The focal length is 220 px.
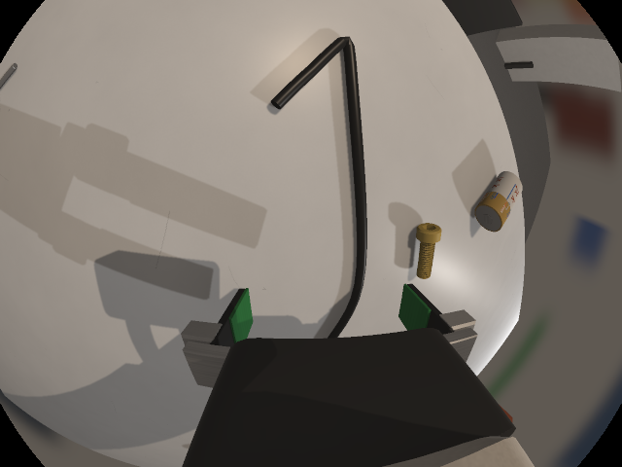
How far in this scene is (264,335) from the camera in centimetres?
13.1

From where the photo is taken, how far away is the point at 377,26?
8.7cm

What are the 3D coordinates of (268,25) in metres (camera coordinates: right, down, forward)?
(-0.021, -0.101, 0.072)

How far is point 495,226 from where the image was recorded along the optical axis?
15.6 cm

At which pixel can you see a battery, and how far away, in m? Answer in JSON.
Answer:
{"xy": [499, 201], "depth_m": 0.147}

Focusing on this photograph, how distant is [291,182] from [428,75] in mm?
123

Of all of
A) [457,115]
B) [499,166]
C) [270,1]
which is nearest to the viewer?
[270,1]

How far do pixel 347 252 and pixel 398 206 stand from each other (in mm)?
45

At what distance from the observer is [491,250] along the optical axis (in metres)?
0.22

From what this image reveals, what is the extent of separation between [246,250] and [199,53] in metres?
0.10

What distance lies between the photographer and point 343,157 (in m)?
0.11

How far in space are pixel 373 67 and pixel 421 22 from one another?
2.89 inches

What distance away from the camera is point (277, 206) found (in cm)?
10.7

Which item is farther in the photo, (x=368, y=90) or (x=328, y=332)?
(x=328, y=332)

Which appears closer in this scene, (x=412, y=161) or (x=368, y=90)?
(x=368, y=90)

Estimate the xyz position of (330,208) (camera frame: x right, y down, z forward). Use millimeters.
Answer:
(11, -13, 117)

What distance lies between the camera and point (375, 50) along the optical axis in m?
0.09

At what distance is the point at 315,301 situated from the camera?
13.6 cm

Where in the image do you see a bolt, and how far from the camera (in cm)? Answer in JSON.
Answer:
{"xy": [427, 247], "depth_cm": 14.0}
